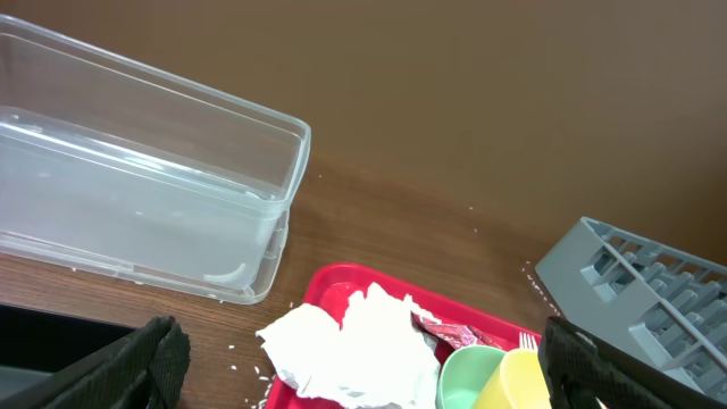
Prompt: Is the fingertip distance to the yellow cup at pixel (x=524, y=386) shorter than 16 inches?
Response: yes

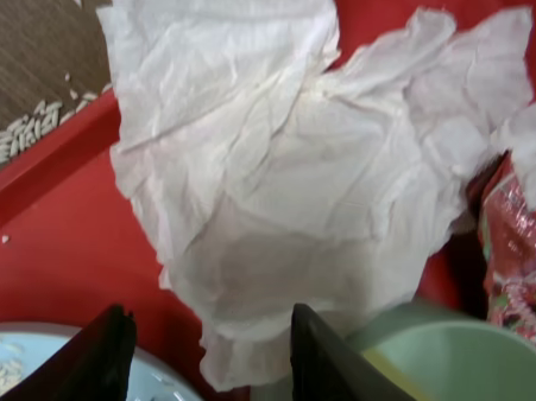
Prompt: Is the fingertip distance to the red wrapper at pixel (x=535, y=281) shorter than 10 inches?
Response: yes

